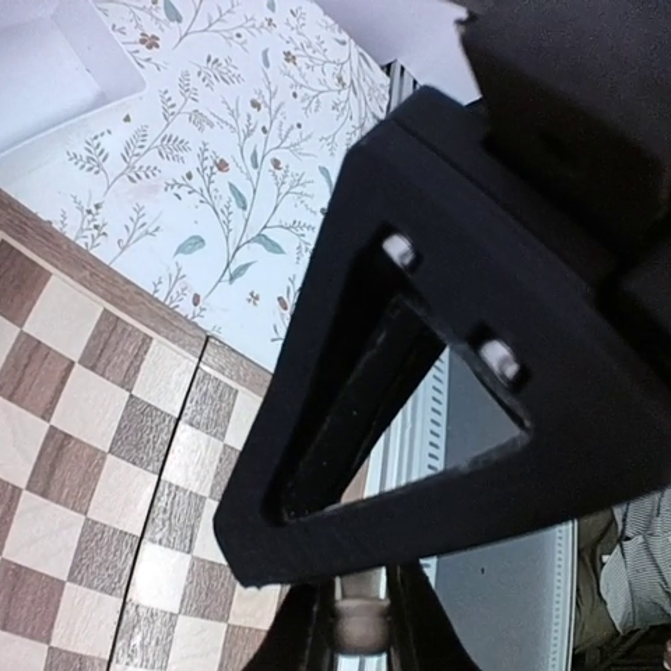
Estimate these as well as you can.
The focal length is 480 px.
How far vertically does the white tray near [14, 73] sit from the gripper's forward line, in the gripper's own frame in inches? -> 5.3 in up.
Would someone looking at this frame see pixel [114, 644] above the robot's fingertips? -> No.
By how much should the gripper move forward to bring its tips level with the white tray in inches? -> About 7.1 in.
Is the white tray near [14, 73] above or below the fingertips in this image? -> Above.
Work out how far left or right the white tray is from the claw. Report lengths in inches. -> 7.9 in to the left.
